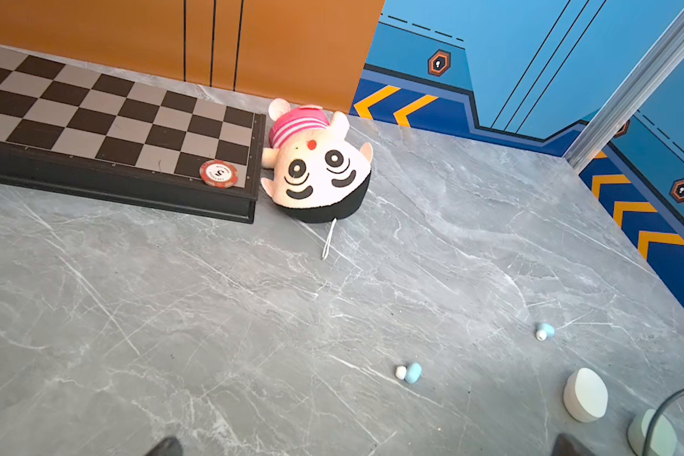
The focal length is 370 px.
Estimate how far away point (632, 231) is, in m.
0.81
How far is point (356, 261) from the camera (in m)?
0.46
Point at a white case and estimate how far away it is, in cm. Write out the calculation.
Position in the image: (585, 395)
Edge pixels: (563, 395), (608, 395)
Span in the image = 608 - 563 = 45 px
Physical span ≈ 5.3 cm
Distance from the camera = focal length · physical span / span in the image = 370 · 5.3 / 45 = 43.6 cm
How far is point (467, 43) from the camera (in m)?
0.66
